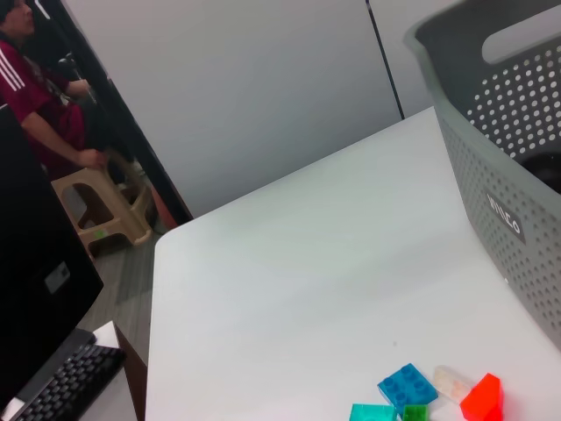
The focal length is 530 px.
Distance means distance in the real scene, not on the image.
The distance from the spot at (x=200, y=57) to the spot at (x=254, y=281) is 0.381 meters.
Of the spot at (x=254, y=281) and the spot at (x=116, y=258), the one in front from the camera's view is the spot at (x=254, y=281).
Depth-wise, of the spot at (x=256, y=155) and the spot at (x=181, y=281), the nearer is the spot at (x=181, y=281).
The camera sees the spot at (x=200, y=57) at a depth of 0.794 meters.
